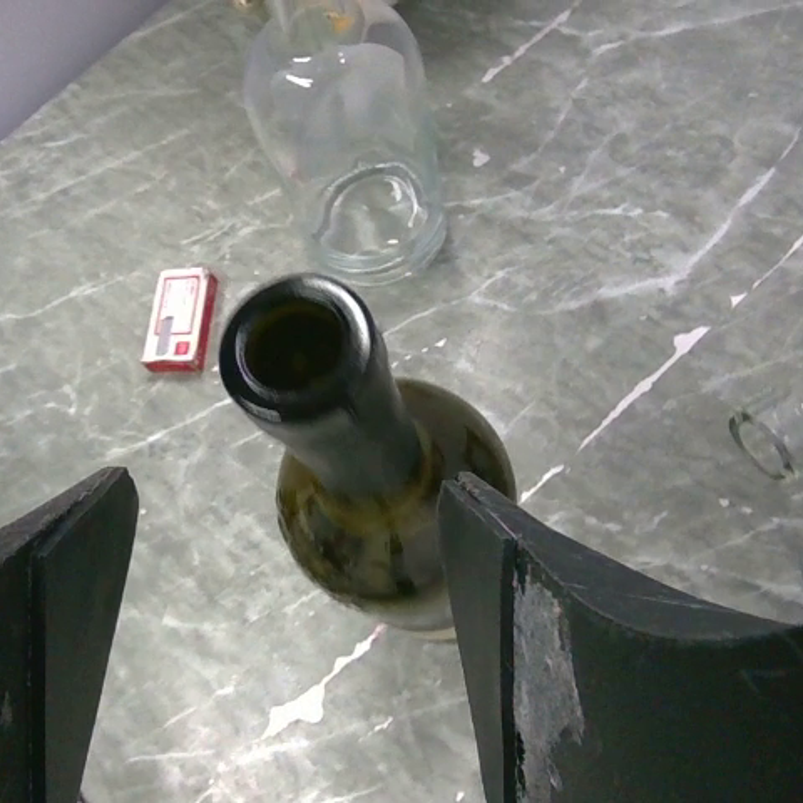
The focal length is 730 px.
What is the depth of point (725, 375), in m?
0.391
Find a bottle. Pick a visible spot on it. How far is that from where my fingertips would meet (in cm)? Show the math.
Where the fingertips would meet: at (286, 489), depth ≈ 14.9 cm
Bottle: at (333, 87), depth ≈ 34.7 cm
Ahead = object depth − fingertip depth = 34.7 − 14.9 = 19.8 cm
Right of the fingertips ≈ 1.5 cm
Down from the fingertips ≈ -16.7 cm
Distance = √(ahead² + right² + down²) = √(19.8² + 1.5² + (-16.7)²) = 25.9 cm
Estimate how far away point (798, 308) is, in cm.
39.4
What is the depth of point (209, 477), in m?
0.447
